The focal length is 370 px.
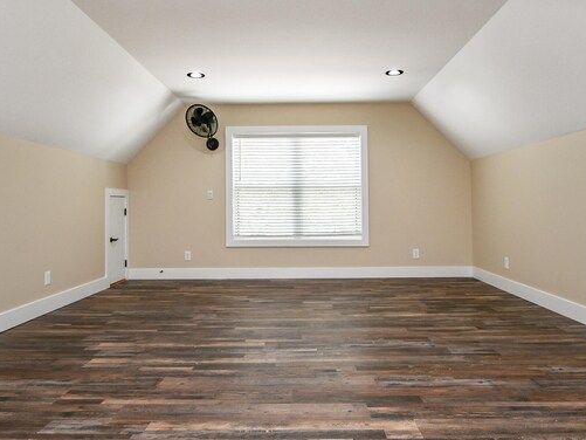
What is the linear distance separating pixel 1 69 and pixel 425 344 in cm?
362

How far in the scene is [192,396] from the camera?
6.61 ft

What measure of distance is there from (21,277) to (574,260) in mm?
4992

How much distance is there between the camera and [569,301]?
3378 millimetres

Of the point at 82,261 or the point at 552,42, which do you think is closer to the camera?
the point at 552,42

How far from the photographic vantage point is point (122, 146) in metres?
4.90

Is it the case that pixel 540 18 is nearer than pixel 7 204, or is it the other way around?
pixel 540 18

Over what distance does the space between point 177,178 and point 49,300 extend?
2281mm

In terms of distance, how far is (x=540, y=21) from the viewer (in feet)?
8.55

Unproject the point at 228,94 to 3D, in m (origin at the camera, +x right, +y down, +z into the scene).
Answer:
(-0.82, -1.61, 4.79)

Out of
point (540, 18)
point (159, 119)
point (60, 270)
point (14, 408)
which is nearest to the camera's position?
point (14, 408)

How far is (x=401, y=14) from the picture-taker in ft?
9.42

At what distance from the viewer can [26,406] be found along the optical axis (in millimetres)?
1922

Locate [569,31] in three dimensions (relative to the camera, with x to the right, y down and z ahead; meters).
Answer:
(1.87, -1.28, 2.51)

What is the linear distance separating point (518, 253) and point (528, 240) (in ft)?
0.79

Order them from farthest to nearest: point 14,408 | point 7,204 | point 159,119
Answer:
1. point 159,119
2. point 7,204
3. point 14,408

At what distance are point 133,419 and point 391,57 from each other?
3.63m

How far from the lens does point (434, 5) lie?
2.74 m

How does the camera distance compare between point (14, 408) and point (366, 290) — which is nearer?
point (14, 408)

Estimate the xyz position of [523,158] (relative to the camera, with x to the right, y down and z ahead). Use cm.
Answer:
(254, -68, 410)

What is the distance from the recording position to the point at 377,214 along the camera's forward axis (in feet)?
17.5

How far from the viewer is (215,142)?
5.32 m

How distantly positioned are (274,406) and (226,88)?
3.75 metres
